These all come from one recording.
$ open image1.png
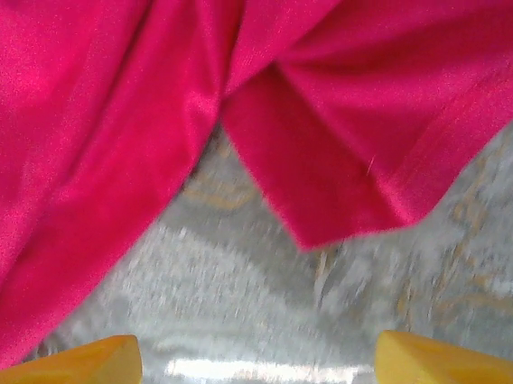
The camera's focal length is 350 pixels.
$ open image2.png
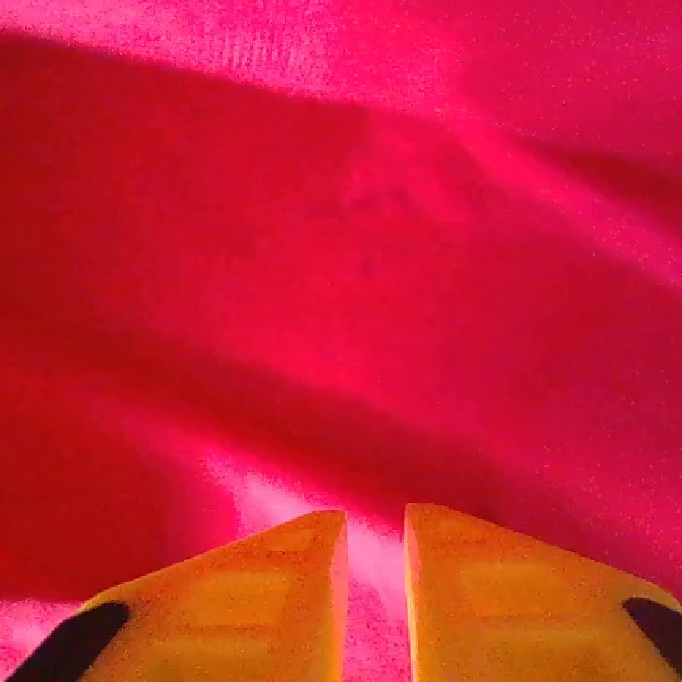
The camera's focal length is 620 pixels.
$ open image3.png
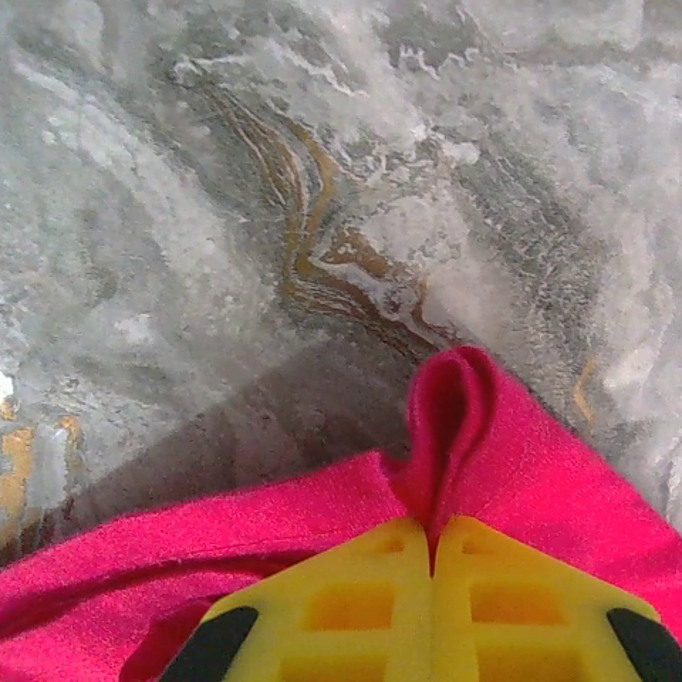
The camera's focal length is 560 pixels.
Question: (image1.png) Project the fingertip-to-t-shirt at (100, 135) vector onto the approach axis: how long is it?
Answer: approximately 8 centimeters

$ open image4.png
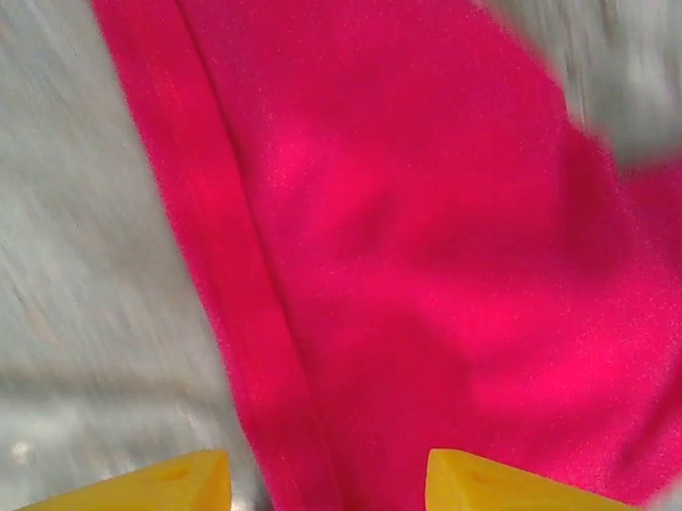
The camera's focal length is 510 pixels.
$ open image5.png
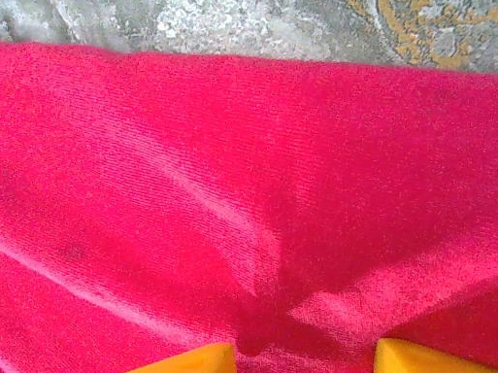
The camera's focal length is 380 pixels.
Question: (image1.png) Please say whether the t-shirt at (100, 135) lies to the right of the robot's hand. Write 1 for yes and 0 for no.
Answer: 0

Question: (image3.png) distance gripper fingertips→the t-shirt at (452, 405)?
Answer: approximately 4 centimeters

